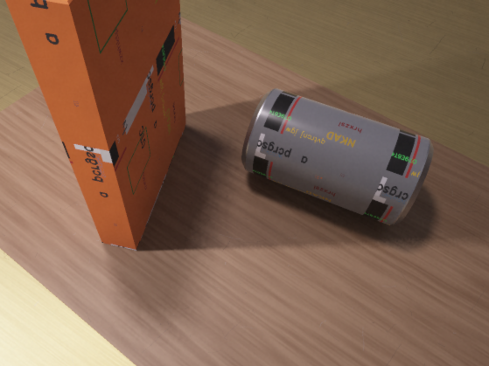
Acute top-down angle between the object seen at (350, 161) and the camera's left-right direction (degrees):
23
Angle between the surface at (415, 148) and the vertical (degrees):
89
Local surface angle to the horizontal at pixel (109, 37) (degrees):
90
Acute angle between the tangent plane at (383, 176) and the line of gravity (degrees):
44
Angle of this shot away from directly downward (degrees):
38
